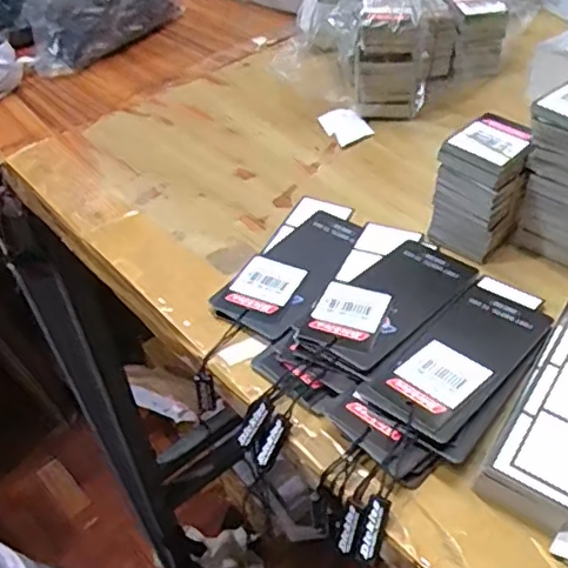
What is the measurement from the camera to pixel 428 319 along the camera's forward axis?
35.3 centimetres

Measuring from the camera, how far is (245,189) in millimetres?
461

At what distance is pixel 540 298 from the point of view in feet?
1.23

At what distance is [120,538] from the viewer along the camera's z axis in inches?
46.41

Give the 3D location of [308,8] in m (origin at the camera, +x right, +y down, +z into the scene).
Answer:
(0.022, -0.242, 0.585)

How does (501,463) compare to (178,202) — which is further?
(178,202)

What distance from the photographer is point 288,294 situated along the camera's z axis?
0.38 m

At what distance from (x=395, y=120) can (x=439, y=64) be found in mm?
69

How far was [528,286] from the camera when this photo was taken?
381 millimetres

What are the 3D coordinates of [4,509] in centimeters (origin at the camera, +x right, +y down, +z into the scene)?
(-54.0, 43.6, 131.1)

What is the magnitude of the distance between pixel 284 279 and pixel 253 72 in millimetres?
252

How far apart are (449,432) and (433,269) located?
11.7cm

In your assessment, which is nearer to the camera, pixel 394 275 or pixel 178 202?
pixel 394 275

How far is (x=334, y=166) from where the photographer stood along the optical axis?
479 millimetres

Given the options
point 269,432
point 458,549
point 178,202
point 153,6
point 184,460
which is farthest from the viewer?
point 184,460

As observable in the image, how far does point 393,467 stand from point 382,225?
0.585ft

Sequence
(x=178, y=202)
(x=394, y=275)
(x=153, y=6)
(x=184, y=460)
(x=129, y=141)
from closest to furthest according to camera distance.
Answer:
(x=394, y=275) < (x=178, y=202) < (x=129, y=141) < (x=153, y=6) < (x=184, y=460)

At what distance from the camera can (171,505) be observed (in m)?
0.89

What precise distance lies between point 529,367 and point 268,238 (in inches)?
6.95

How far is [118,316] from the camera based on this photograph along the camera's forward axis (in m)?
1.20

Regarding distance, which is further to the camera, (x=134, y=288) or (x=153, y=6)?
(x=153, y=6)

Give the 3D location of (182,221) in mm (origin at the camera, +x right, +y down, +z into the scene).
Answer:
(-66, -41, 438)

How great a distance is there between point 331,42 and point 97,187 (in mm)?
232
